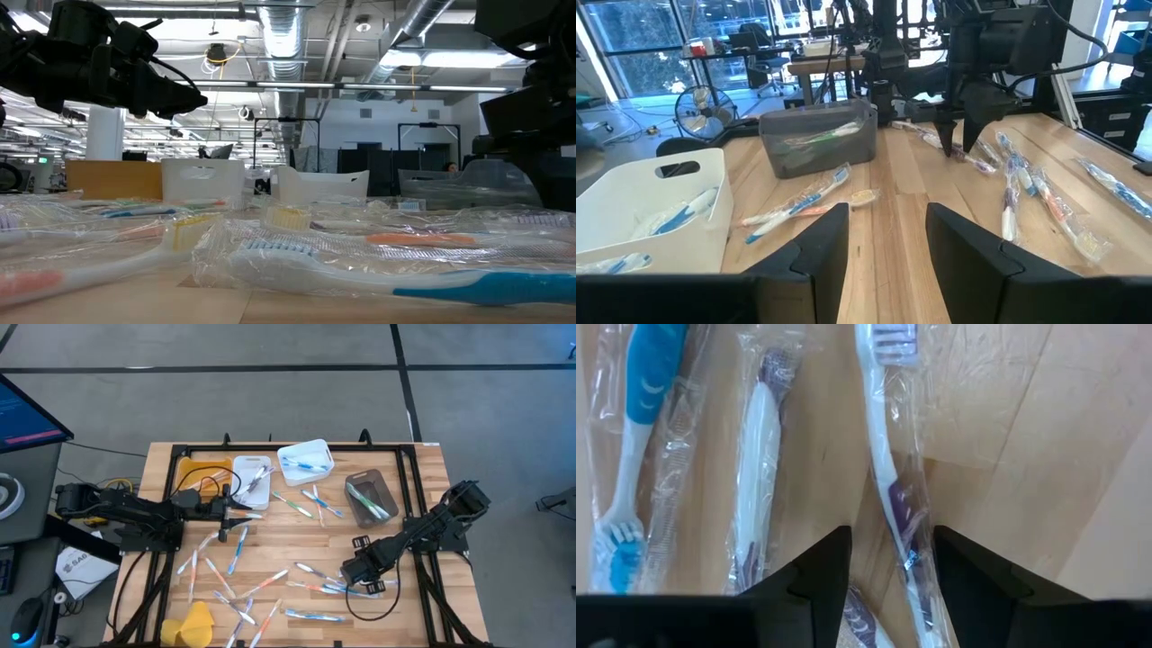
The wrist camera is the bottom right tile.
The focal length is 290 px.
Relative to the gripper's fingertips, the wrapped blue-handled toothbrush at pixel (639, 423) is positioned 77 millimeters to the left, 43 millimeters up and 8 millimeters back.
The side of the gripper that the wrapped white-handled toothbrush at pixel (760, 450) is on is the left.
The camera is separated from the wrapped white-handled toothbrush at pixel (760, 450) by 92 millimeters.
